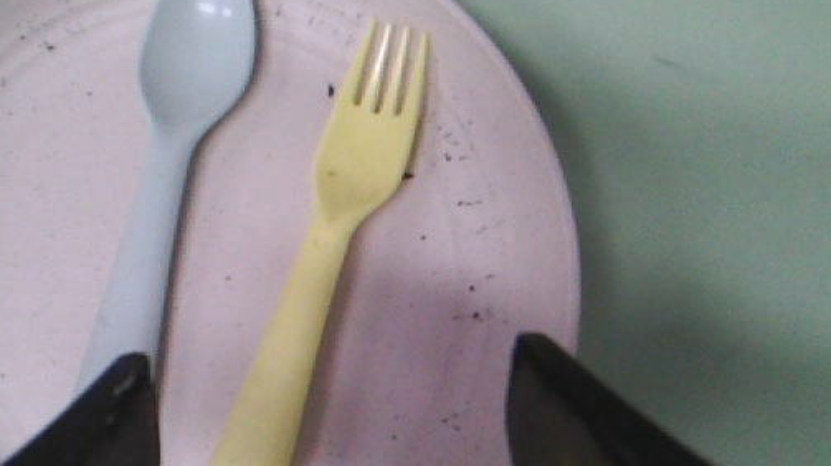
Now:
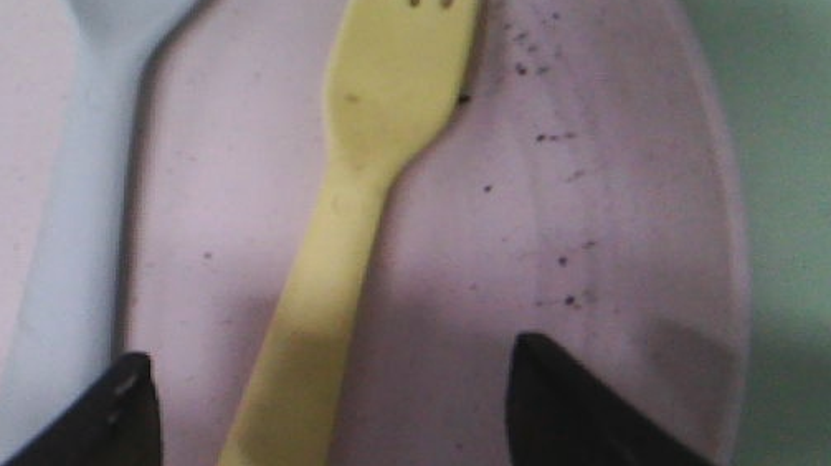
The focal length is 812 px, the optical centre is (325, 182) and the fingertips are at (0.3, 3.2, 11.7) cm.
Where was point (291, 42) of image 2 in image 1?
[293, 134]
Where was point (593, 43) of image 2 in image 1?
[493, 142]
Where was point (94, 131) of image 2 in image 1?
[158, 190]
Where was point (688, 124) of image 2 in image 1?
[547, 196]
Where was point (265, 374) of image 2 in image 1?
[262, 359]
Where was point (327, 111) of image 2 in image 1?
[315, 181]
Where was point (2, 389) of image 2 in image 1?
[82, 368]
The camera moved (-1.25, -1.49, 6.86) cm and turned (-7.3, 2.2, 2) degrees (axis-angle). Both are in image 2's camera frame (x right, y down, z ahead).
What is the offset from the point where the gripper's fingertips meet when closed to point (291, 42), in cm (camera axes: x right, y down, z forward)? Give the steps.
In image 1: (293, 134)
Lens distortion: small
Without the rotation = (293, 134) rotated by (7.3, -2.2, -2) degrees = (257, 30)
Parallax in x = 257 - 291 = -34 px
Pixels from centre = 257 - 325 = -68 px
Depth = (focal length * move right - pixels from centre * move ahead) / parallax = (812 * (-1.25) - (-68) * 6.86) / (-34) = (-1015 - (-466.48)) / (-34) = -548.52 / (-34) = 16.1 cm
Right of the camera = (x - centre x) * depth / focal length = (291 - 325) * 16.1 / 812 = -0.7 cm
Down from the camera = (y - centre y) * depth / focal length = (42 - 182) * 16.1 / 812 = -2.8 cm
Offset = (right, down, depth) - fingertips = (-0.7, -2.8, 16.1) - (0.3, 3.2, 11.7) = (-1.0, -6.0, 4.4) cm
If I closed now, would that point be between the fingertips? no
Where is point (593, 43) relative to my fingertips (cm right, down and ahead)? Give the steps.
In image 1: (493, 142)
Lens distortion: small
Without the rotation = (493, 142) rotated by (7.3, -2.2, -2) degrees = (460, 32)
Parallax in x = 460 - 593 = -133 px
Pixels from centre = 460 - 325 = 135 px
Depth = (focal length * move right - pixels from centre * move ahead) / parallax = (812 * (-1.25) - 135 * 6.86) / (-133) = (-1015 - 926.1) / (-133) = -1941.1 / (-133) = 14.6 cm
Right of the camera = (x - centre x) * depth / focal length = (593 - 325) * 14.6 / 812 = 4.8 cm
Down from the camera = (y - centre y) * depth / focal length = (43 - 182) * 14.6 / 812 = -2.5 cm
Offset = (right, down, depth) - fingertips = (4.8, -2.5, 14.6) - (0.3, 3.2, 11.7) = (4.5, -5.7, 2.9) cm
If I closed now, would that point be between the fingertips? no
